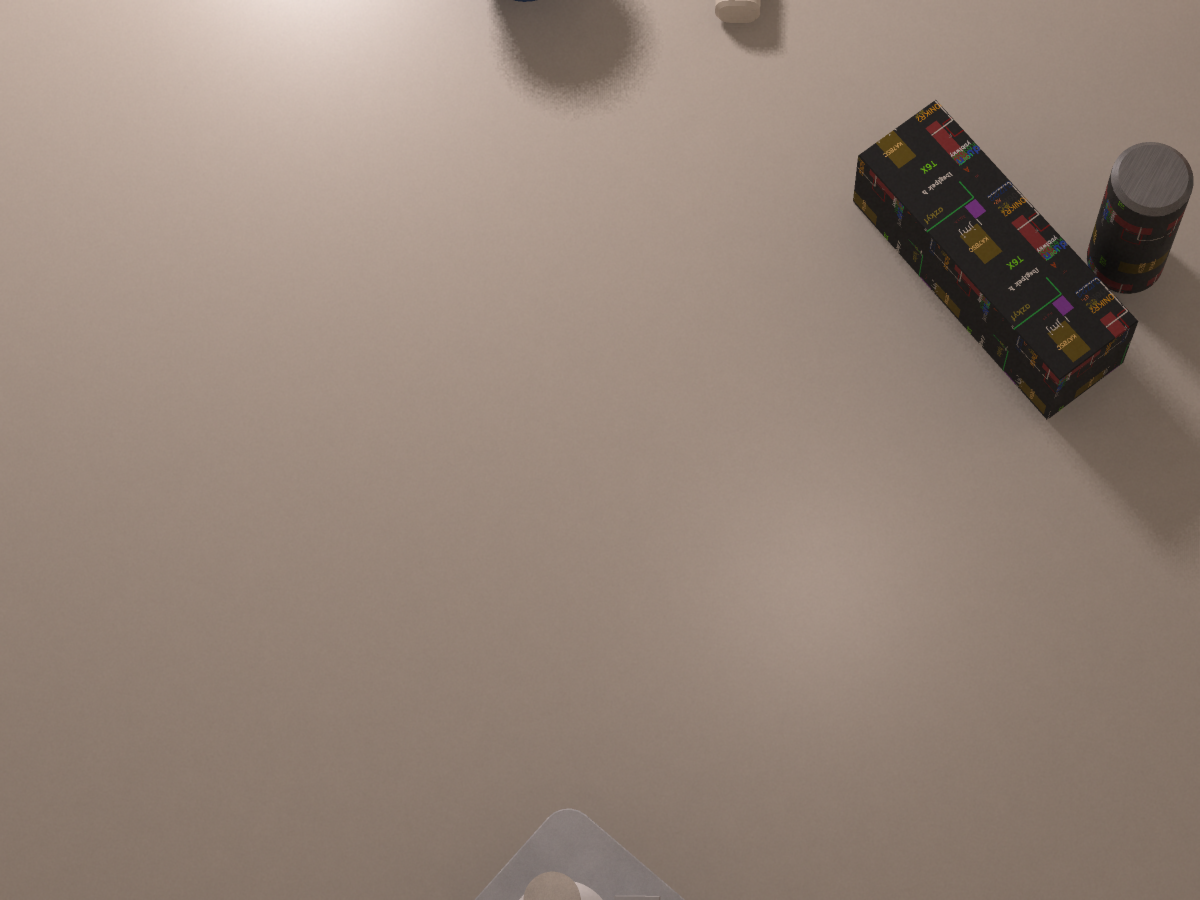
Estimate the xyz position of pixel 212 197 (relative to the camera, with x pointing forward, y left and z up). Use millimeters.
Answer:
(2002, 273, 178)

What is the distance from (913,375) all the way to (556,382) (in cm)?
24.3

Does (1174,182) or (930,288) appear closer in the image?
(1174,182)

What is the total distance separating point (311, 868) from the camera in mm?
1833

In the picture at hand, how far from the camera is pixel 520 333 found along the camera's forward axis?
195.8cm

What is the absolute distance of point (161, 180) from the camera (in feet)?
6.588

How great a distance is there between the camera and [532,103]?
2.019 metres

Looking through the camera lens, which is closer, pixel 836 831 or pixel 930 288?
pixel 836 831

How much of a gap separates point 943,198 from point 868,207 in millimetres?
76

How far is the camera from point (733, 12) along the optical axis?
201.8 cm

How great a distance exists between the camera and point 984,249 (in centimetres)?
188.7

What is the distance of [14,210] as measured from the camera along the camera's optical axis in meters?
2.004

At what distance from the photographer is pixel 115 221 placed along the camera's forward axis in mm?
1998

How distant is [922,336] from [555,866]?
0.466 m

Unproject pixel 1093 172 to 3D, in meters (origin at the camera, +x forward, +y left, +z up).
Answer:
(1.985, -0.344, 0.194)

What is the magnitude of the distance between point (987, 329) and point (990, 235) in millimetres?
65
